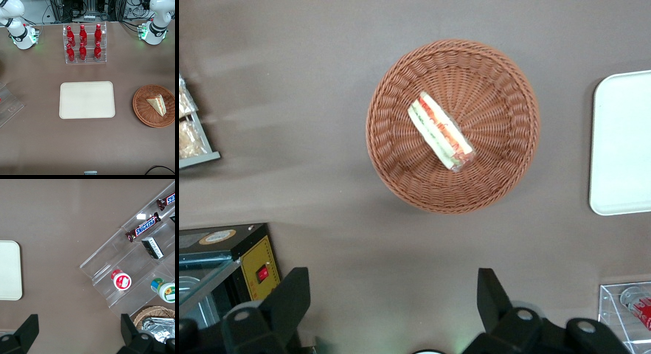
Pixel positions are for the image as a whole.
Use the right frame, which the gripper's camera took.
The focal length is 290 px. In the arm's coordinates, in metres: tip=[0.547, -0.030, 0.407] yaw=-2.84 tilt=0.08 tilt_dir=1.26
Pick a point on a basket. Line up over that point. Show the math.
Basket: pixel (401, 170)
Where the gripper would land: (418, 160)
Offset right in the image ≈ -0.033 m
Offset up in the image ≈ -0.016 m
Image right, in the arm's axes = (cos(yaw), sin(yaw)) = (cos(-2.84), sin(-2.84)) = (-0.955, -0.297)
Image up, in the arm's axes = (-sin(yaw), cos(yaw)) = (0.297, -0.955)
Move = offset right × image right + offset up × image up = -0.033 × (-0.955, -0.297) + (-0.016) × (0.297, -0.955) = (0.027, 0.025) m
Goal = tip + move = (0.547, -0.030) + (0.027, 0.025) = (0.574, -0.005) m
Length of the move = √(0.027² + 0.025²) = 0.037 m
Lined up before the move (within 0.02 m)? 0.037 ≥ 0.02, so no
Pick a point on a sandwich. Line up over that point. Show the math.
Sandwich: pixel (441, 132)
Where the gripper would land: (418, 160)
Offset right in the image ≈ 0.038 m
Offset up in the image ≈ 0.058 m
Image right, in the arm's axes = (cos(yaw), sin(yaw)) = (cos(-2.84), sin(-2.84)) = (-0.955, -0.297)
Image up, in the arm's axes = (-sin(yaw), cos(yaw)) = (0.297, -0.955)
Move = offset right × image right + offset up × image up = 0.038 × (-0.955, -0.297) + 0.058 × (0.297, -0.955) = (-0.019, -0.067) m
Goal = tip + move = (0.547, -0.030) + (-0.019, -0.067) = (0.528, -0.097) m
Length of the move = √((-0.019)² + (-0.067)²) = 0.070 m
Lined up before the move (within 0.02 m)? 0.070 ≥ 0.02, so no
